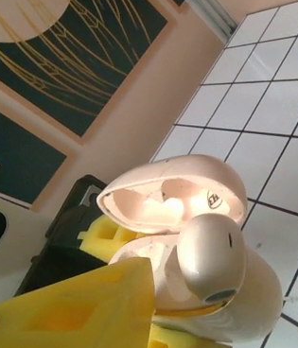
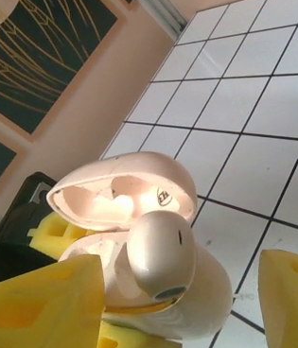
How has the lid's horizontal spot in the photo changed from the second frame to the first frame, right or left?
right
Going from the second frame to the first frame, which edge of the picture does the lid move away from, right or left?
left
